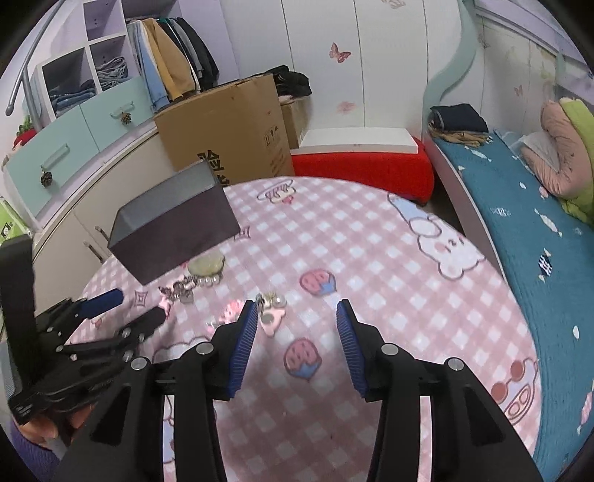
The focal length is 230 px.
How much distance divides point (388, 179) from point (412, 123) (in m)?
0.48

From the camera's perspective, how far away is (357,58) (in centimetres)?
94.1

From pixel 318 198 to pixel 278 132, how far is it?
780mm

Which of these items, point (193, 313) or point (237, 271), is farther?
point (237, 271)

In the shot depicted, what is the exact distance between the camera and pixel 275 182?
32.0 cm

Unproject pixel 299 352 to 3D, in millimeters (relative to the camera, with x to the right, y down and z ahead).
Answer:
(1, 76, 157)

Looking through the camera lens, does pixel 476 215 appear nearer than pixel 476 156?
Yes

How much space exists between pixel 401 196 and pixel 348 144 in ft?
1.39

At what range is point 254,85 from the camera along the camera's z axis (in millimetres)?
674

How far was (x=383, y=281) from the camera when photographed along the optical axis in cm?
18.4

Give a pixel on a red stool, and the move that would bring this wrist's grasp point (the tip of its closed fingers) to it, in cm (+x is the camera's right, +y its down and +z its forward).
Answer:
(364, 170), offset (34.8, -44.8, 100.2)

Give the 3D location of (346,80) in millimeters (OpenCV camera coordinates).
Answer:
(283, -995, 1068)

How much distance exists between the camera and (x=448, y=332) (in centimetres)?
14.0

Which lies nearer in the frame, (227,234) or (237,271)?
(237,271)

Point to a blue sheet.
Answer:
[527, 237]

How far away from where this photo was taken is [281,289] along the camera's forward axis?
198 mm

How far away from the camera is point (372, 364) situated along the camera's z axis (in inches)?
2.89

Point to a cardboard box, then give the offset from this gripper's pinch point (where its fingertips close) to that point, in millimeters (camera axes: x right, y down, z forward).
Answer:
(230, 129), offset (-243, -462, 591)

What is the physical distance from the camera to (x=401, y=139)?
1.07 meters
